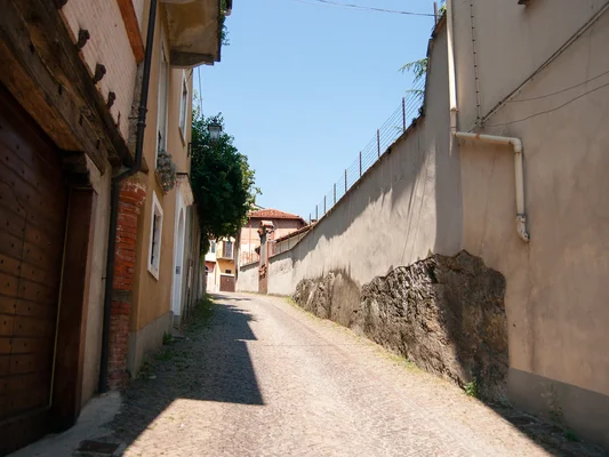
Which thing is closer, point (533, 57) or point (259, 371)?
point (533, 57)

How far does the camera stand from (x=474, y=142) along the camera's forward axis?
7.82m

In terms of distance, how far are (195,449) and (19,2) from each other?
3.70 metres

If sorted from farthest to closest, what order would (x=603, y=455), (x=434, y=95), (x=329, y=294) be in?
(x=329, y=294) > (x=434, y=95) > (x=603, y=455)

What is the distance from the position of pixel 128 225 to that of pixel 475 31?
5721mm

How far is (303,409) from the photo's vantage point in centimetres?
630

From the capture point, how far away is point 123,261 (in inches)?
257

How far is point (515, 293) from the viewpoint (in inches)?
268

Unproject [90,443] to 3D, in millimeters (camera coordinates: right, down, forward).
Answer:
(-1784, 1798, 4583)

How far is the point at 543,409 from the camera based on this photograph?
6121 mm

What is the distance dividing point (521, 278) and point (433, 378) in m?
2.22

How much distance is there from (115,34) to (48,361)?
3418mm

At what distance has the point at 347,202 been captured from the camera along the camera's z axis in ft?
49.4

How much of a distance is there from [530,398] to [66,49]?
590 centimetres

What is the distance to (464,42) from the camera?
8501 millimetres

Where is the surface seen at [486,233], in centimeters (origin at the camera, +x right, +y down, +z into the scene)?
(244, 7, 748)

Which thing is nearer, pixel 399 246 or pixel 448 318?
pixel 448 318

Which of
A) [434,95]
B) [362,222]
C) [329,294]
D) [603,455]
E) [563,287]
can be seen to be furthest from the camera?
[329,294]

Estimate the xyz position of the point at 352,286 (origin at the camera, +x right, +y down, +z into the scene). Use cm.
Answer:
(118, 142, 1363)

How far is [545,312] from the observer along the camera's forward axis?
6.25 m

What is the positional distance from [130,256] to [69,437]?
2360mm

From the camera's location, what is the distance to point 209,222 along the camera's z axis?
17.5m

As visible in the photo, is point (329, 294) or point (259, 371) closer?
point (259, 371)
